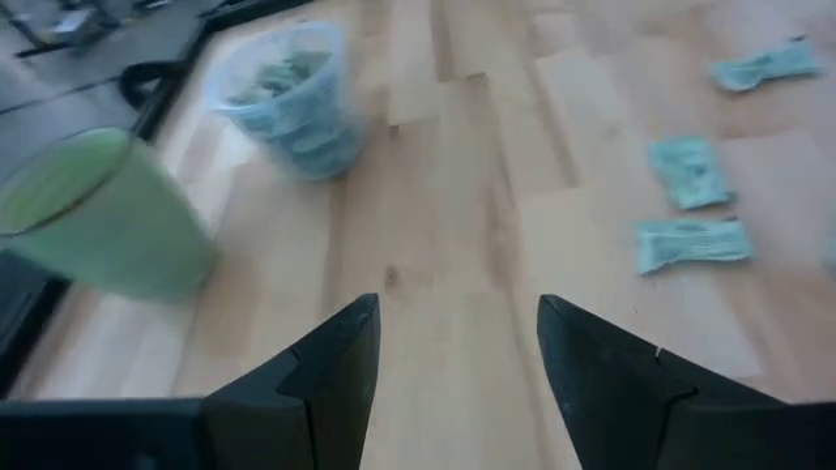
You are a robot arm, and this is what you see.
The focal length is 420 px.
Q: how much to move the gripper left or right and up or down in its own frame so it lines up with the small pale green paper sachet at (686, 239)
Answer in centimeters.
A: right by 13.0 cm, down by 2.1 cm
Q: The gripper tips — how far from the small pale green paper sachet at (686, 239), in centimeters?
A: ~17.3 cm
